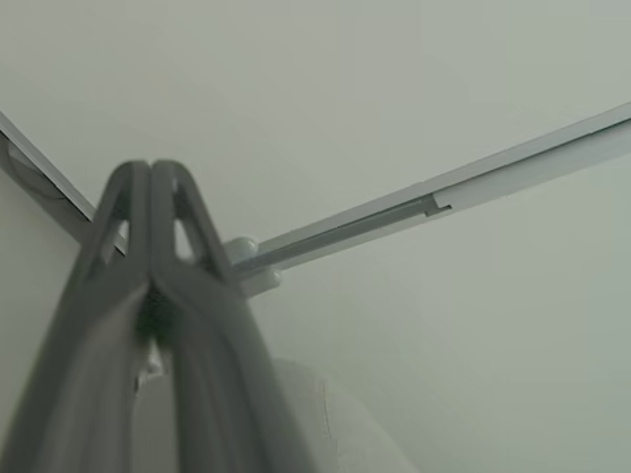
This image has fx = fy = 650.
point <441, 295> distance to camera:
108.3 cm
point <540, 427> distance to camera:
138.0 cm
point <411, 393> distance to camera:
127.8 cm
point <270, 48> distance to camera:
72.6 cm
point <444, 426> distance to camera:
136.9 cm
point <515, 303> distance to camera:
110.9 cm
